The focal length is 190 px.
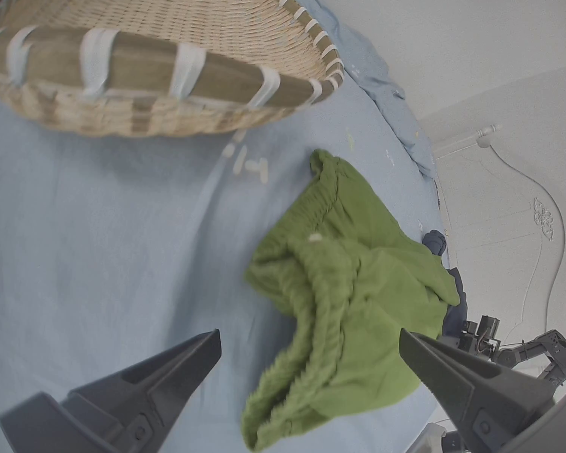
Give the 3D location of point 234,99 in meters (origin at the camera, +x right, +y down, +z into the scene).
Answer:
(-0.018, -0.045, 0.063)

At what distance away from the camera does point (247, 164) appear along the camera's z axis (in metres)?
0.15

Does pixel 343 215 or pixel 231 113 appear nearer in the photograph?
pixel 231 113

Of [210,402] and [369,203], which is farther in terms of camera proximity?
[369,203]

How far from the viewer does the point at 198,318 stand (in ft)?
0.34

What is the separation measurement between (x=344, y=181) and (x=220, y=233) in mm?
151

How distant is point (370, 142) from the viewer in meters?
0.37

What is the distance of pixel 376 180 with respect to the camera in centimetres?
32.4

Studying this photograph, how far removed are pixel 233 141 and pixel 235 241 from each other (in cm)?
7.8

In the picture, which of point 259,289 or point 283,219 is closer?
point 259,289

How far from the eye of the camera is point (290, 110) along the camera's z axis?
91 mm

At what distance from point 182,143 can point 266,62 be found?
0.422 feet

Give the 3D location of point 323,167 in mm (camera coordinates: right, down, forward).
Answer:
(40, -61, 194)

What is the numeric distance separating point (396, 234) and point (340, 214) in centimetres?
14.1

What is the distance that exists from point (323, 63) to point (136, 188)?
17.2cm

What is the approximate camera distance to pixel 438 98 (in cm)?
115.3

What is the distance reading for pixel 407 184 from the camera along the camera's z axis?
49.1 cm

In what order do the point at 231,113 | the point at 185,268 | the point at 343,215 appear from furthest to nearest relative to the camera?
1. the point at 343,215
2. the point at 185,268
3. the point at 231,113

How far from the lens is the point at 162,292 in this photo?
9.5 cm

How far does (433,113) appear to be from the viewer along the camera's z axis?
1.29 m

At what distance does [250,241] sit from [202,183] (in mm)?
51

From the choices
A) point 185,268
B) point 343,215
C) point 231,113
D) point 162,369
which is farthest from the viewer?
point 343,215

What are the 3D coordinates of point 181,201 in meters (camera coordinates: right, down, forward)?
(-0.062, -0.016, 0.114)
